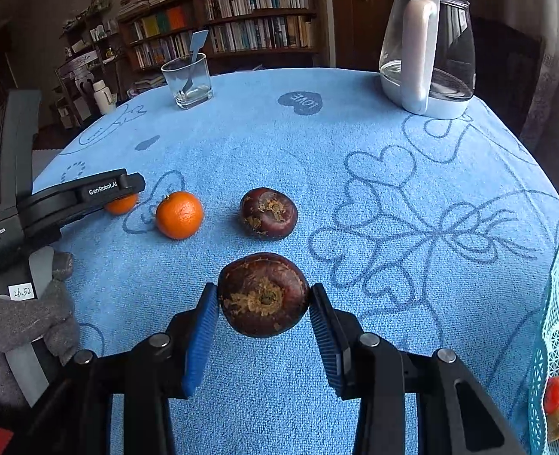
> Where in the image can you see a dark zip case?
dark zip case not visible
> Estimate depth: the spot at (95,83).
1297 millimetres
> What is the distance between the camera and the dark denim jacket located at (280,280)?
dark denim jacket not visible
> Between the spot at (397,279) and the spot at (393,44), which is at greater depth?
the spot at (393,44)
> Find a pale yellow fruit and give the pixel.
not in view
